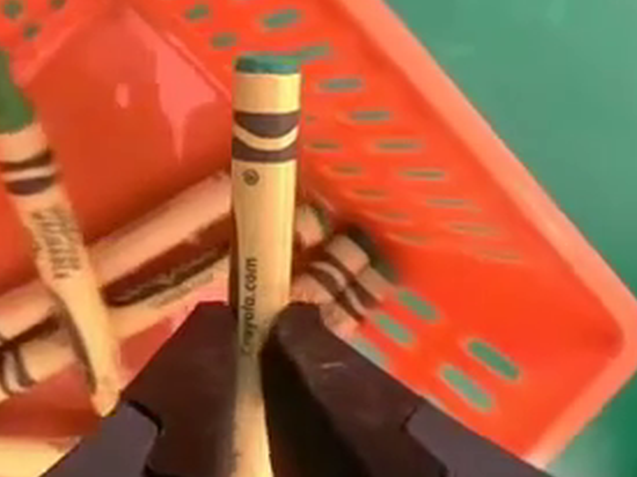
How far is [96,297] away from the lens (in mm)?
130

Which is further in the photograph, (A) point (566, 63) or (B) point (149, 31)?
(A) point (566, 63)

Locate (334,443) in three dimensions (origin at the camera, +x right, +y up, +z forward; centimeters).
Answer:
(0.1, -2.0, 7.4)

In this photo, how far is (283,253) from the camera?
10.2 cm

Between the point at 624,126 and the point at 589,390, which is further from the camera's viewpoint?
the point at 624,126

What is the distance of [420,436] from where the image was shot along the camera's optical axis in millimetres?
71

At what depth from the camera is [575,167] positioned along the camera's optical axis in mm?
187

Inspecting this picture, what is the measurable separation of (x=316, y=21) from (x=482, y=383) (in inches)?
2.88

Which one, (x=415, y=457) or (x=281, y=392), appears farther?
(x=281, y=392)

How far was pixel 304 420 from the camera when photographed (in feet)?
0.27

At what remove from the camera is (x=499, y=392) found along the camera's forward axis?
0.14 m

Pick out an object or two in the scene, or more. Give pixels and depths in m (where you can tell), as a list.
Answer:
- wrapped shaft (249,350)
- yellowish crayon (255,246): 0.100 m

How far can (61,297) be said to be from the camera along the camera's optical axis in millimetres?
125

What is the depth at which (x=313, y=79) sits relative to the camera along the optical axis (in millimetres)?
123

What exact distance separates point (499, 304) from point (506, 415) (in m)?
0.02

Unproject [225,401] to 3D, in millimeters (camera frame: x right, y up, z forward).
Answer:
(-10, -16, 76)

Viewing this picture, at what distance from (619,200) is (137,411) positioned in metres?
0.15

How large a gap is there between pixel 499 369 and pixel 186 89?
78mm
